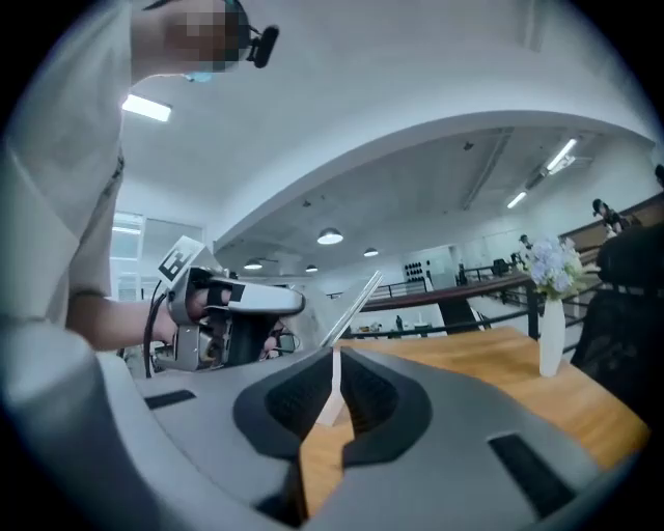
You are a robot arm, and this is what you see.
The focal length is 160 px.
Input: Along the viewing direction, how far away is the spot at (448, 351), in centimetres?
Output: About 54.2 centimetres
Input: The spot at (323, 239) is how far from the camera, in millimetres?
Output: About 3160 millimetres
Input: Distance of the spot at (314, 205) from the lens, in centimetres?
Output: About 386.8 centimetres
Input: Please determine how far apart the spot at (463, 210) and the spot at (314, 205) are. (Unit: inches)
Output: About 209.3 inches
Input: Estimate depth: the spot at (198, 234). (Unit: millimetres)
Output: About 2071 millimetres
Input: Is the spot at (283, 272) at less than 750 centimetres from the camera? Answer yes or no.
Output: Yes
